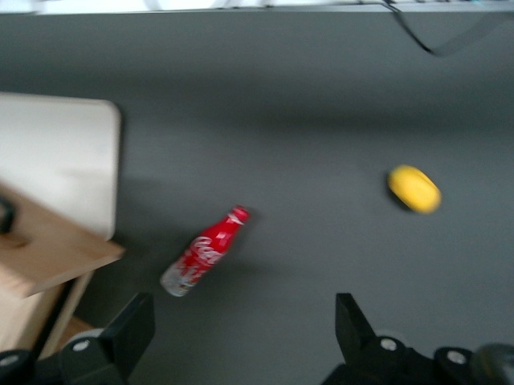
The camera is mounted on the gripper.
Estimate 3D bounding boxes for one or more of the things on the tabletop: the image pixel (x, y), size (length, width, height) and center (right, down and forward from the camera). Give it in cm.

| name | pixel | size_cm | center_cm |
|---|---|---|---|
| yellow lemon | [408, 183] | [8.8, 5.0, 4.8] | [25.1, -0.5, 49.8] |

